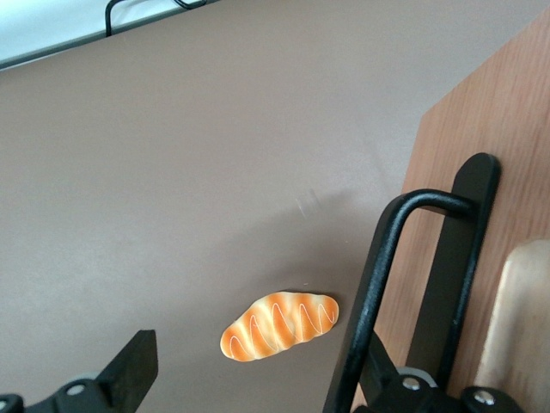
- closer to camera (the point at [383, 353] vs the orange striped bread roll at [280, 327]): the point at [383, 353]
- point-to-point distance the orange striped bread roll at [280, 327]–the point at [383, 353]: 24.9 cm
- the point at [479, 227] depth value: 13.0 cm
